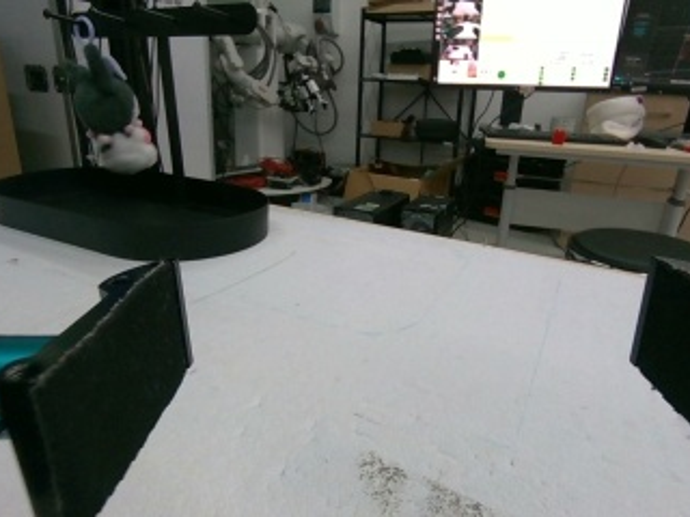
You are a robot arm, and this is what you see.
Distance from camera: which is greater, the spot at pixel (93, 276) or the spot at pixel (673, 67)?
spot at pixel (673, 67)

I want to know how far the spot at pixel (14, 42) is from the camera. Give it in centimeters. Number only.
203

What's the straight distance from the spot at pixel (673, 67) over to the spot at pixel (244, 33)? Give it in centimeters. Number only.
161

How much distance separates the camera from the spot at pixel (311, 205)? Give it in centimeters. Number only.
298

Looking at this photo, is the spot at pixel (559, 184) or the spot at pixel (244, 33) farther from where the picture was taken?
spot at pixel (559, 184)

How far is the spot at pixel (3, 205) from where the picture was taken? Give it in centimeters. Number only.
43

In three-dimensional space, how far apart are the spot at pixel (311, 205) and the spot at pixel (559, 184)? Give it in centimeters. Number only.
145

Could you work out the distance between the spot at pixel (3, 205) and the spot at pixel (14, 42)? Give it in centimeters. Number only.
214

